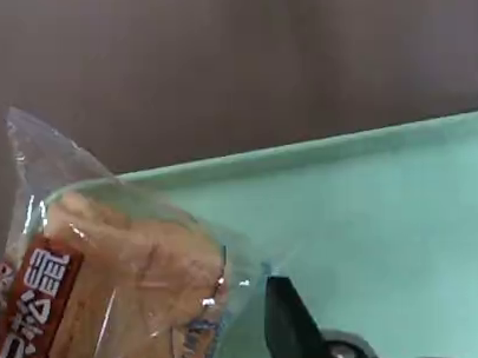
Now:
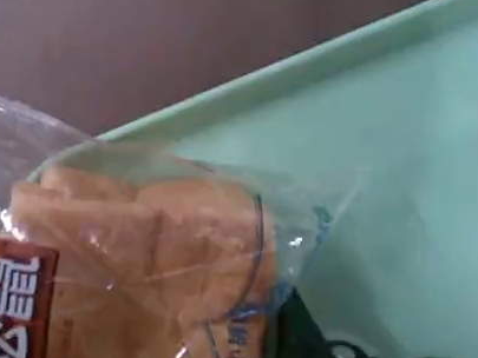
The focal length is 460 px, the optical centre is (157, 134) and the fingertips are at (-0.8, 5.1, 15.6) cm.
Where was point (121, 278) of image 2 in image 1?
[123, 281]
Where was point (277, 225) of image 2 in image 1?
[234, 268]
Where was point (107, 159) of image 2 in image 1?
[122, 194]
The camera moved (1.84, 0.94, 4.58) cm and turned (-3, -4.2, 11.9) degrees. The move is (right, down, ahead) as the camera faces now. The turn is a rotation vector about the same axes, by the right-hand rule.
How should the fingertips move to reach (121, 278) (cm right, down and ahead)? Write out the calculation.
Same point in image 1: (123, 281)
Lens distortion: small
Without the rotation = (123, 281) rotated by (3, 4.2, -11.9) degrees = (185, 255)
Parallax in x = 185 - 121 = 64 px
Pixels from centre = 185 - 157 = 28 px
Depth = (focal length × move right - pixels from centre × move ahead) / parallax = (460 × 1.84 - 28 × 4.58) / 64 = (846.4 - 128.24) / 64 = 718.16 / 64 = 11.2 cm
Right of the camera = (x - centre x) × depth / focal length = (121 - 157) × 11.2 / 460 = -0.9 cm
Down from the camera = (y - centre y) × depth / focal length = (278 - 134) × 11.2 / 460 = 3.5 cm
Offset = (right, down, depth) - fingertips = (-0.9, 3.5, 11.2) - (-0.8, 5.1, 15.6) = (-0.1, -1.6, -4.4) cm
Between the fingers? no
